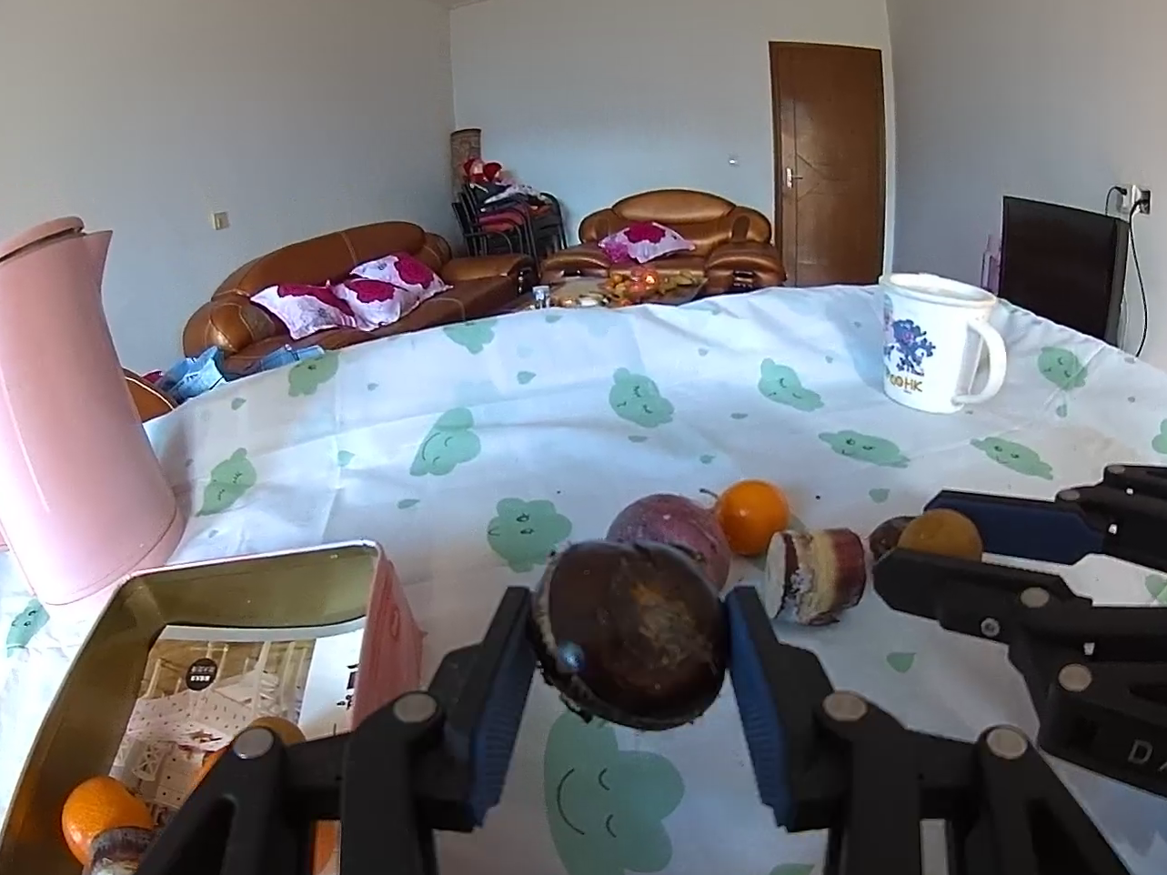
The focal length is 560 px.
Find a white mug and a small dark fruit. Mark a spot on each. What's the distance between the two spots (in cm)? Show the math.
White mug: at (936, 321), depth ≈ 35.6 cm
Small dark fruit: at (628, 633), depth ≈ 9.9 cm
Gap across the image ≈ 26.3 cm
Depth gap = 35.6 - 9.9 = 25.7 cm
Straight-line distance = sqrt(gap across the image^2 + depth gap^2) = sqrt(26.3^2 + 25.7^2) = 36.8 cm
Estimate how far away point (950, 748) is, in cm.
6.8
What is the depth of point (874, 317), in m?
0.483
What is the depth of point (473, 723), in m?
0.075
